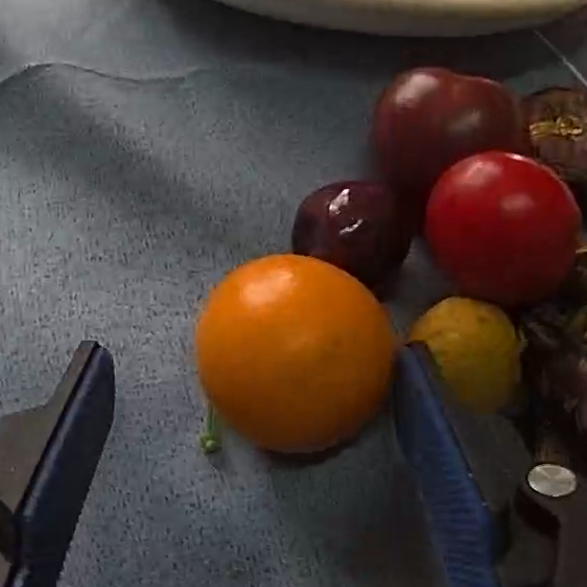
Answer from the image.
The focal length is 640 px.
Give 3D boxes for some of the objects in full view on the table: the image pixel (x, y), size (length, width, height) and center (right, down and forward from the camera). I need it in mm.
1. red tomato: [503, 226]; [33, 24, 39]; [42, -6, 137] mm

